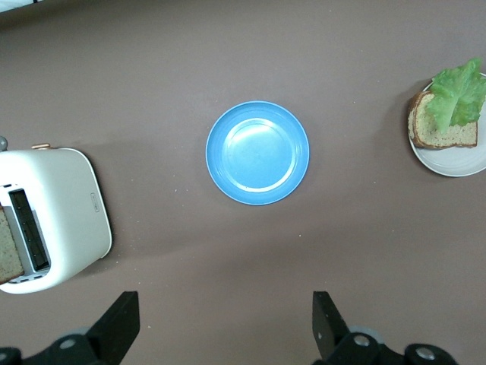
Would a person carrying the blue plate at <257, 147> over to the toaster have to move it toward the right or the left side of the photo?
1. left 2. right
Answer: 1. left
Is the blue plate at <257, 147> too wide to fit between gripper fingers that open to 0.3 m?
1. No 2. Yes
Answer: 1. No
